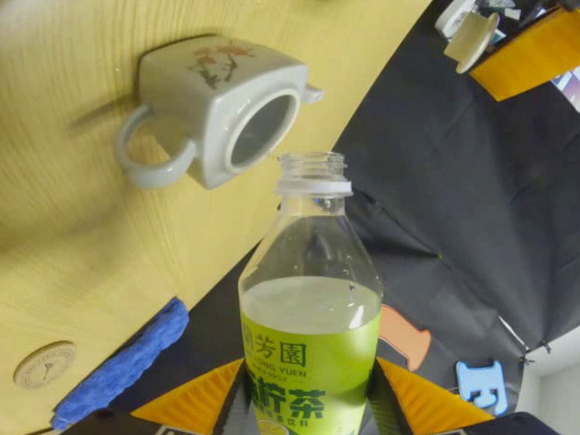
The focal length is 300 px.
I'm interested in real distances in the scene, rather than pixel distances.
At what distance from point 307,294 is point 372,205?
985 millimetres

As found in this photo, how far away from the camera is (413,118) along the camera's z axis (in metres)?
0.816

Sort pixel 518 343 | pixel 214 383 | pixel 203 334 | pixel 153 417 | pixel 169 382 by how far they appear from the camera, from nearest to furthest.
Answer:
1. pixel 153 417
2. pixel 214 383
3. pixel 169 382
4. pixel 203 334
5. pixel 518 343

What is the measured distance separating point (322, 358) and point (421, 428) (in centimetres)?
4.7

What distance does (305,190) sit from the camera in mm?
109

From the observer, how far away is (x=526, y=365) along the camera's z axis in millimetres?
1016

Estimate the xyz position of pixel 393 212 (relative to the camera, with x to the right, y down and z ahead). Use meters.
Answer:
(0.385, -0.022, 1.047)

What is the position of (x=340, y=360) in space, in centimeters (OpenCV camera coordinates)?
(1.8, 6.0, 9.6)

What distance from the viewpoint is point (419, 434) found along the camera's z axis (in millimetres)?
61

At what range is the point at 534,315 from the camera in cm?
99.0

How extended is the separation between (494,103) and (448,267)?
0.766 meters

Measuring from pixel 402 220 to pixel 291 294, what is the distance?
103.9 cm

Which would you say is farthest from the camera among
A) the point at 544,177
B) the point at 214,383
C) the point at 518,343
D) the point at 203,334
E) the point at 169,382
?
the point at 518,343

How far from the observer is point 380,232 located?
1.008 meters

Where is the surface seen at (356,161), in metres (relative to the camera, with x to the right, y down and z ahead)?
(0.223, -0.219, 0.971)

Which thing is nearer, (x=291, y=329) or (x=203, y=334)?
(x=291, y=329)

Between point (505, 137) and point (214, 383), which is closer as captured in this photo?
point (214, 383)

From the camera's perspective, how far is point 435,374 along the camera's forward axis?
0.773m

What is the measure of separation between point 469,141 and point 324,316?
976mm

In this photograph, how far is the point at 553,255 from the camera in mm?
792

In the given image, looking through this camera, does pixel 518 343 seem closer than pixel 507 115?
No

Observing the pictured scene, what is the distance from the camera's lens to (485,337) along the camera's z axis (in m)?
0.973

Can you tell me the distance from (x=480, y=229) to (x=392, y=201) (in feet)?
1.156
